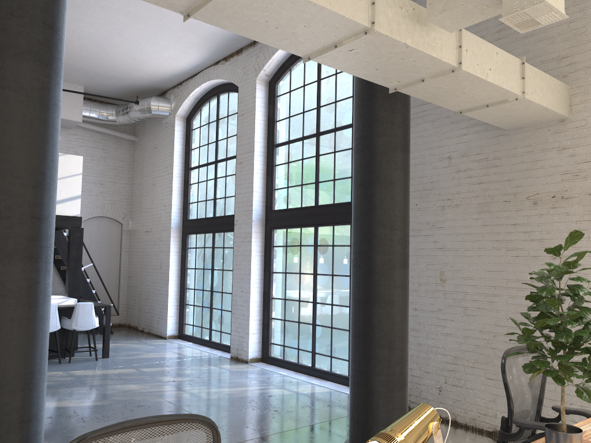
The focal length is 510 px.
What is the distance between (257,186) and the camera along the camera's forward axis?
8.54 m

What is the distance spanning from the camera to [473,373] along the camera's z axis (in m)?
5.21

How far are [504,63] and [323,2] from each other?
6.14ft

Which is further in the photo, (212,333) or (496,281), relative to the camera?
(212,333)

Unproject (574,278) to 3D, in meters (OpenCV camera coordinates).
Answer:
(1.27, 0.23, 2.33)

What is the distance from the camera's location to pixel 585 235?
4.46m

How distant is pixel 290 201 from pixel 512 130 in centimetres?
391

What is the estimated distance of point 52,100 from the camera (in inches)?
110

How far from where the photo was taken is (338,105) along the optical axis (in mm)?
7478

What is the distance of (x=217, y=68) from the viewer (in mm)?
9662

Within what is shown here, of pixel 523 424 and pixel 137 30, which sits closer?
pixel 523 424

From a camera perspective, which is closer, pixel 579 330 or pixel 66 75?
pixel 579 330

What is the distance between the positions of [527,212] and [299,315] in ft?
13.0

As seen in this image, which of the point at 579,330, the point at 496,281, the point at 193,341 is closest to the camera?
the point at 579,330

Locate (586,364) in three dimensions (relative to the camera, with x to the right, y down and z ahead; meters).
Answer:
(1.33, 0.62, 2.34)

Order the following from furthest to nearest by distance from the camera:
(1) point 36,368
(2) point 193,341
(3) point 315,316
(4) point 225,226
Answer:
(2) point 193,341, (4) point 225,226, (3) point 315,316, (1) point 36,368

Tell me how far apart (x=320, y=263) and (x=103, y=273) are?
6.79 meters

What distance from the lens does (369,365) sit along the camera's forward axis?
175 inches

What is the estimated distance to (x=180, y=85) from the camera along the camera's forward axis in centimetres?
1086

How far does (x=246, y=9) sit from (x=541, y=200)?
11.1 ft

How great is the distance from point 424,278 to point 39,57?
4377 millimetres

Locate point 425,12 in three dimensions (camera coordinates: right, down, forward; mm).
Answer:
(834, -1397, 3292)

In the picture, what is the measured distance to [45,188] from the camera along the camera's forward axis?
2756 mm
